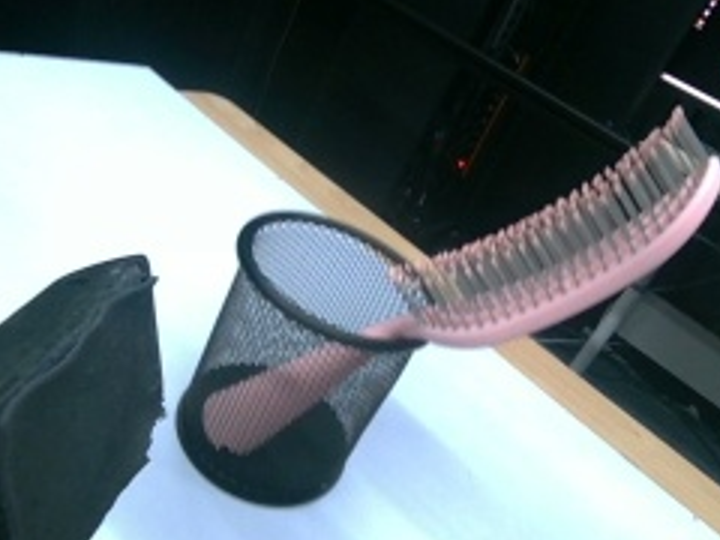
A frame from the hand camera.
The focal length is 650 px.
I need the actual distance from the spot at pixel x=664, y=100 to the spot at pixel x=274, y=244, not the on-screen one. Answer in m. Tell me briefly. Best guess: 1.494 m.
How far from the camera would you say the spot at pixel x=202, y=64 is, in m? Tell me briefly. Depth: 1.547 m.
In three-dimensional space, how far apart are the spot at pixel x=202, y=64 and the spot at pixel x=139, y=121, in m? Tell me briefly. 1.095 m or so.
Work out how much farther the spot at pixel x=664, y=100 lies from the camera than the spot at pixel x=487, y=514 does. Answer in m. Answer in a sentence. The spot at pixel x=664, y=100 sits 1.174 m further back.
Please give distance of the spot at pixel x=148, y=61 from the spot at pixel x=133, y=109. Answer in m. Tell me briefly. 0.999 m or so.
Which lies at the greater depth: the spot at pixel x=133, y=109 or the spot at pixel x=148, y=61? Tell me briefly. Farther: the spot at pixel x=148, y=61
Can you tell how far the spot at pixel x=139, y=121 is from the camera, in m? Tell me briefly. Roughly 0.534 m.
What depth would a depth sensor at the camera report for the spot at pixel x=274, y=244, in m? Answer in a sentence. It's 0.290 m away.
